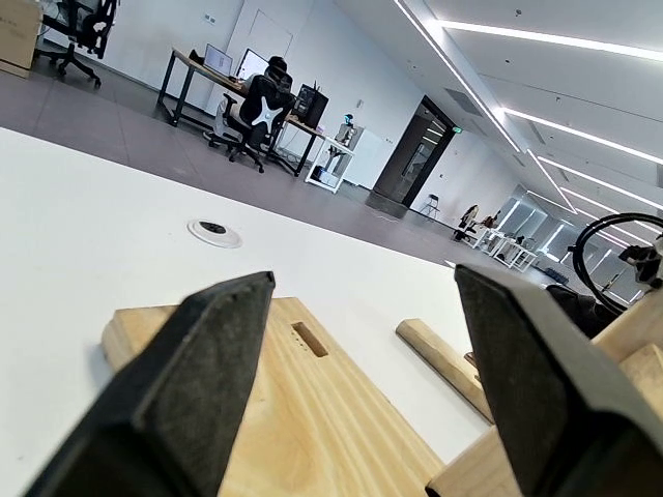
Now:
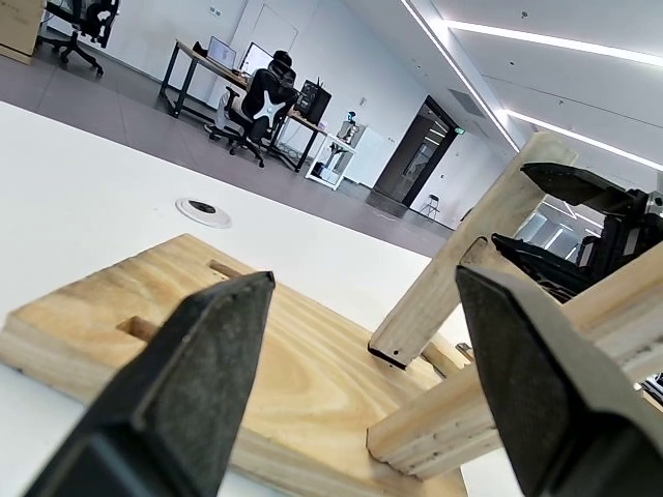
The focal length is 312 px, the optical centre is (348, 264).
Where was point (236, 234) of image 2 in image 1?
[247, 254]
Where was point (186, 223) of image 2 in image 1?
[200, 246]
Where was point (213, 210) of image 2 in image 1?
[224, 230]
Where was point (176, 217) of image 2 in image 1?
[189, 241]
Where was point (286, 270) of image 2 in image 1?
[297, 288]
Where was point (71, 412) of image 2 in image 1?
hidden
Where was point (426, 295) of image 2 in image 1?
moved
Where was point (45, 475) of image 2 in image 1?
on the gripper
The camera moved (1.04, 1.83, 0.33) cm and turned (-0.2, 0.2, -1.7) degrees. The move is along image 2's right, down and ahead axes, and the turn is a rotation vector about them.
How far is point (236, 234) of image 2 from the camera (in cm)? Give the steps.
Match in image 1: (247, 254)
Lens distortion: small
With the camera's turn undone = (247, 254) rotated by (0.2, -0.2, 1.7) degrees = (246, 250)
Disparity in y = 250 − 234 = 16 px
Pixels from centre = 250 − 264 = -14 px
Depth = (focal length × move down − pixels from centre × move ahead) ÷ disparity = (312 × 1.83 − (-14) × 0.33) ÷ 16 = (570.96 − (-4.62)) ÷ 16 = 575.58 ÷ 16 = 36.0 cm
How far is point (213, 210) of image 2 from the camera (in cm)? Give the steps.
Match in image 1: (224, 230)
Lens distortion: small
With the camera's turn undone = (224, 230) rotated by (0.2, -0.2, 1.7) degrees = (224, 225)
Disparity in y = 225 − 210 = 15 px
Pixels from centre = 225 − 264 = -39 px
Depth = (focal length × move down − pixels from centre × move ahead) ÷ disparity = (312 × 1.83 − (-39) × 0.33) ÷ 15 = (570.96 − (-12.87)) ÷ 15 = 583.83 ÷ 15 = 38.9 cm
